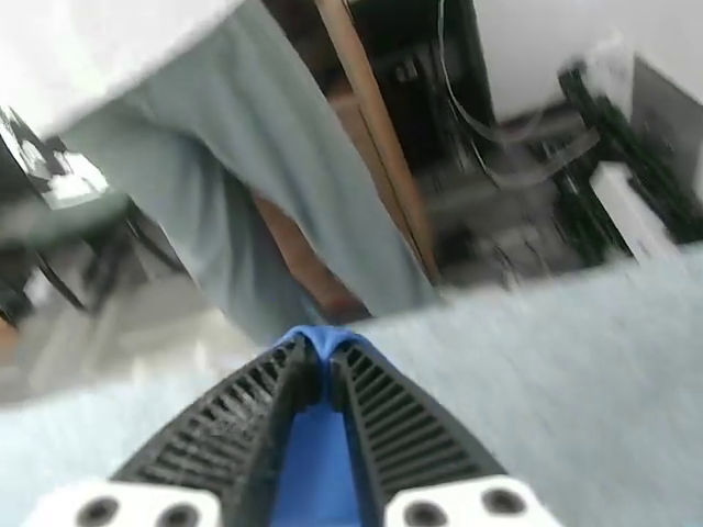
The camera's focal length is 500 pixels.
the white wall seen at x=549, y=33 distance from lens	131.2 cm
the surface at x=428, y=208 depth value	146.5 cm
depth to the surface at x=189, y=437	9.1 cm
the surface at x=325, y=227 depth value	77.6 cm
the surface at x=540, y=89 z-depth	145.1 cm
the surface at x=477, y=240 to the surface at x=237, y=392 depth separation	121.6 cm
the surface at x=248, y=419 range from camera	9.5 cm
